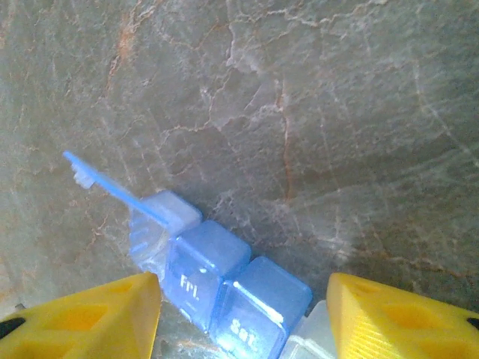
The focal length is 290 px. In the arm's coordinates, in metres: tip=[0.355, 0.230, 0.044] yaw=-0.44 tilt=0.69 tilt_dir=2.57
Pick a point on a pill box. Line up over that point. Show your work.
Pill box: pixel (217, 277)
Spot straight below the gripper: (248, 282)
Offset right in the picture ≈ -0.009 m
Offset up in the picture ≈ 0.000 m
Picture right, in the arm's axes = (cos(yaw), sin(yaw)) = (cos(-0.44), sin(-0.44)) = (0.905, -0.426)
Picture up, in the arm's axes = (-sin(yaw), cos(yaw)) = (0.426, 0.905)
Move = offset right · picture right + offset up · picture up = -0.009 · (0.905, -0.426) + 0.000 · (0.426, 0.905) = (-0.008, 0.004) m
Goal = tip + move = (0.355, 0.230) + (-0.008, 0.004) = (0.347, 0.234) m
Length of the move = √((-0.008)² + 0.004²) = 0.009 m
Lined up before moving (within 0.02 m)? 0.009 < 0.02, so yes
